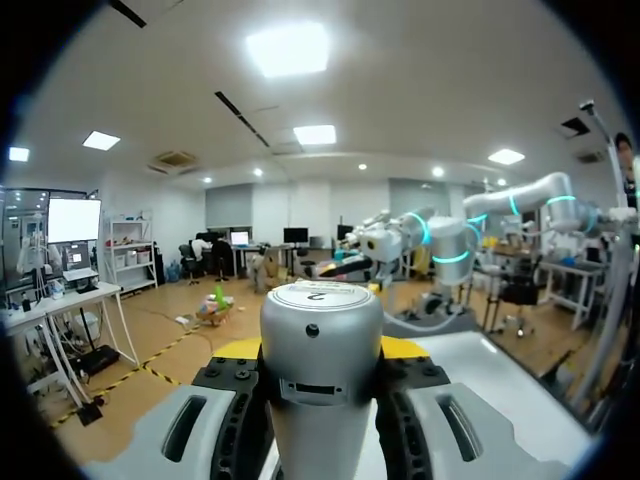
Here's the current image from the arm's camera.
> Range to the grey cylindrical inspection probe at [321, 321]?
Somewhere near 69 millimetres.
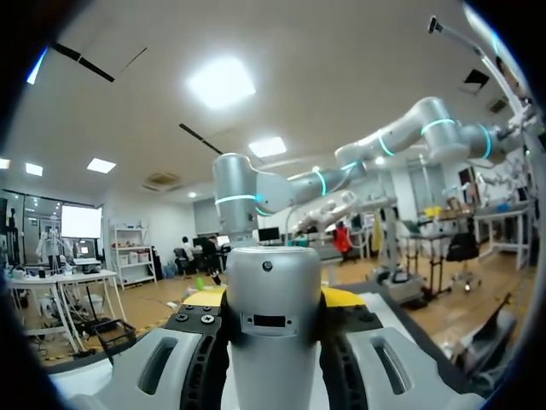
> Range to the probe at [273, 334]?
Somewhere near 68 millimetres.
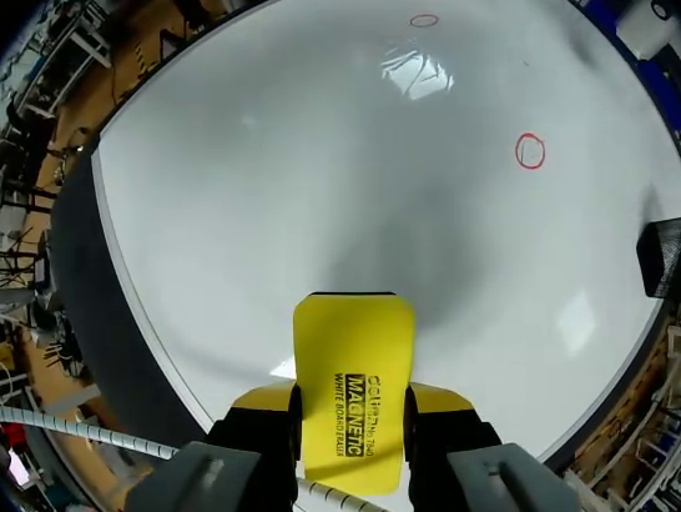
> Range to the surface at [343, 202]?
Somewhere near 170 millimetres.
